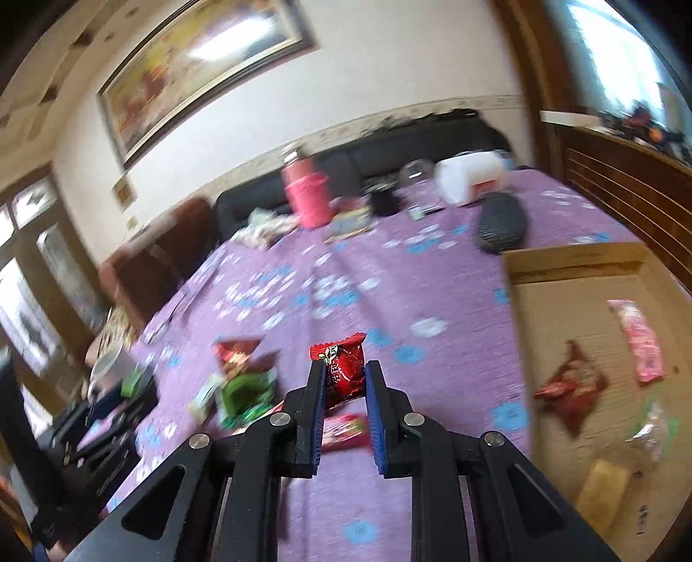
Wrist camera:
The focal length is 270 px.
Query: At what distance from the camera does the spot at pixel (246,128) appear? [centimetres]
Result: Estimated at 141.2 centimetres.
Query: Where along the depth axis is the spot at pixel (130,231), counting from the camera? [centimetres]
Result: It's about 195.7 centimetres away.
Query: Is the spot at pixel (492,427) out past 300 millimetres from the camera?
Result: no
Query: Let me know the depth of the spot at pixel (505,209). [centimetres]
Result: Close to 29.2 centimetres.
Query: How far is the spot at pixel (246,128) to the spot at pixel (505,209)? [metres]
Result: Estimated: 1.727 metres.
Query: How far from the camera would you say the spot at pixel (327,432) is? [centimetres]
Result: Close to 16.9 centimetres.
